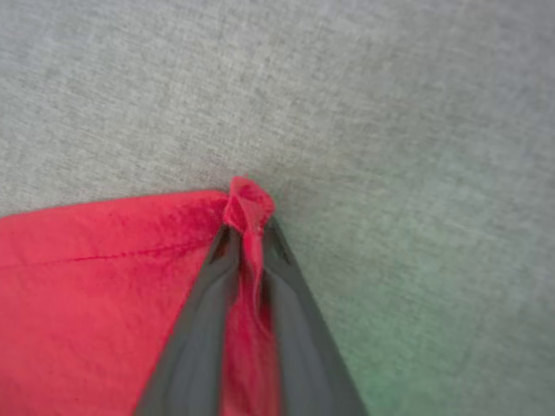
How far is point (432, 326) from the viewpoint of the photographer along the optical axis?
0.10 meters

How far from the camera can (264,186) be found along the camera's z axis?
86 mm

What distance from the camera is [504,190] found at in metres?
0.09

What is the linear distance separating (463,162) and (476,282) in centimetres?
3.8

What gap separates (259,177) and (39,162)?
0.07m

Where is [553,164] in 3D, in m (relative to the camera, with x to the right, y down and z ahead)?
(0.080, -0.013, 0.088)

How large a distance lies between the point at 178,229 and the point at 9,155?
6.3 centimetres

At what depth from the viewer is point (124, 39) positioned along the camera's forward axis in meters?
0.08

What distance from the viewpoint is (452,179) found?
8.7 cm

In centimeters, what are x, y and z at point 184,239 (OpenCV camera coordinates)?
(-2.9, 1.0, 8.6)

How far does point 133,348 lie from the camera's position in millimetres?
91

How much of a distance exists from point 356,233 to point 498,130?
0.160 ft

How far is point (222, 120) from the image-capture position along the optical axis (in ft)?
0.27

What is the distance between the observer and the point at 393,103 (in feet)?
0.27

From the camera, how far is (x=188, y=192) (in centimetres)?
8.4

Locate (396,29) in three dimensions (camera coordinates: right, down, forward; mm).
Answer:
(33, -49, 79)

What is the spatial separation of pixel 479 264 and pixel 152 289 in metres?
0.10

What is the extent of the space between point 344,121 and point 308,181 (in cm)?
2.0
